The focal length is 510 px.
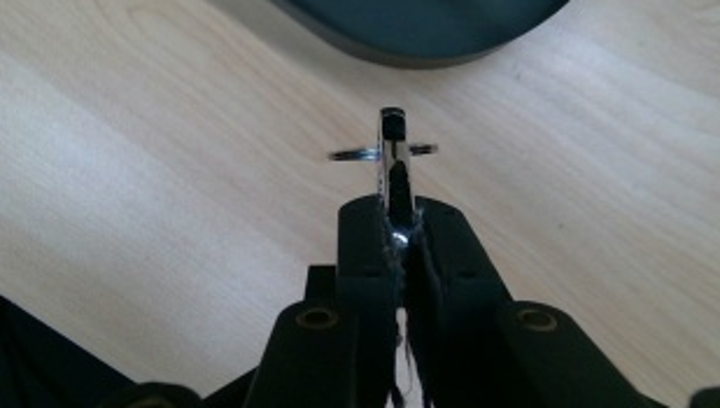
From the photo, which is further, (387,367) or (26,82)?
(26,82)

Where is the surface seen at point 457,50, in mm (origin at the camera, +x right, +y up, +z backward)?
(42, 66, -221)

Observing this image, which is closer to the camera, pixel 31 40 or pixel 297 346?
pixel 297 346

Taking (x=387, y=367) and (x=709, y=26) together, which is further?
(x=709, y=26)

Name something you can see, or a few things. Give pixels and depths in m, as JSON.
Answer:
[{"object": "small metal key", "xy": [394, 162], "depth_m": 0.108}]

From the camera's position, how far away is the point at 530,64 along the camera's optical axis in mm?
225

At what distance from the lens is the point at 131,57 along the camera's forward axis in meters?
0.218

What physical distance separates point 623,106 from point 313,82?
0.453ft

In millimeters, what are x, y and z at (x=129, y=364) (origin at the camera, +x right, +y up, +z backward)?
(-106, -74, -227)

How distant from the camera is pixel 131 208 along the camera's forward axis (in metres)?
0.222

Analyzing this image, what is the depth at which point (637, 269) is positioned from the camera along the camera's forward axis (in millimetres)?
234

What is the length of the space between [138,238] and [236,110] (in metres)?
0.072

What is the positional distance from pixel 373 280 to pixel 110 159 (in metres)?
0.183

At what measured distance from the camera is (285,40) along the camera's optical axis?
219 millimetres

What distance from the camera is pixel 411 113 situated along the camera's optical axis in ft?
0.736

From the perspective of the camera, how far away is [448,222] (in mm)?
97

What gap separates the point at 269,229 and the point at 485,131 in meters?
0.106

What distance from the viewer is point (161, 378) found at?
0.228 m
